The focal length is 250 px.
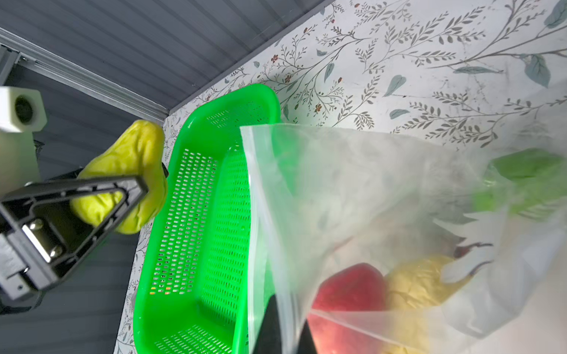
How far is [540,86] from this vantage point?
0.722 feet

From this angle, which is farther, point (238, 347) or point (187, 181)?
point (187, 181)

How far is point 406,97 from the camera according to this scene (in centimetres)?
30.1

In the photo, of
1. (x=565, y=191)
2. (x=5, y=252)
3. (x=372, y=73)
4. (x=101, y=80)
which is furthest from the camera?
(x=101, y=80)

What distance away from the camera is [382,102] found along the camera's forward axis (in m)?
0.321

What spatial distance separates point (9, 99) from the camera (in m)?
0.182

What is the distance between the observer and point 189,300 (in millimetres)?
457

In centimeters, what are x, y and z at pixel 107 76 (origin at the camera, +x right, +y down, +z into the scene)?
(-50.7, -27.2, 71.6)

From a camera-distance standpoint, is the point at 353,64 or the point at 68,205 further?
the point at 353,64

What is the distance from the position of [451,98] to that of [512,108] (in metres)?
0.053

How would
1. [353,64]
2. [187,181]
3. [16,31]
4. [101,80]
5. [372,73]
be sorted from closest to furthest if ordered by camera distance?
[372,73], [353,64], [187,181], [16,31], [101,80]

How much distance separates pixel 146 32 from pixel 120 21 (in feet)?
0.162

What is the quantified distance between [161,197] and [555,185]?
32.2 centimetres

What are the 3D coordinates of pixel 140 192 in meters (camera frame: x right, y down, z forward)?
(-0.108, 0.011, 0.192)

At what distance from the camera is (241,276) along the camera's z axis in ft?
1.335

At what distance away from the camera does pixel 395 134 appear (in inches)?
11.77

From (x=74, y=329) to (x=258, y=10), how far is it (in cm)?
82.2

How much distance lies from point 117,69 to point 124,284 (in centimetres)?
56.2

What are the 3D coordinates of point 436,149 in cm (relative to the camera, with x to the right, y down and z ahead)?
(16.2, -2.8, 26.3)

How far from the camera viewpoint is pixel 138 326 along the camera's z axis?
1.307 ft

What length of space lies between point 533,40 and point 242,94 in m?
0.331

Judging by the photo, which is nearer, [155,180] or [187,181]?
[155,180]

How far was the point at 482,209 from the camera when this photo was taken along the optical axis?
21.8 centimetres
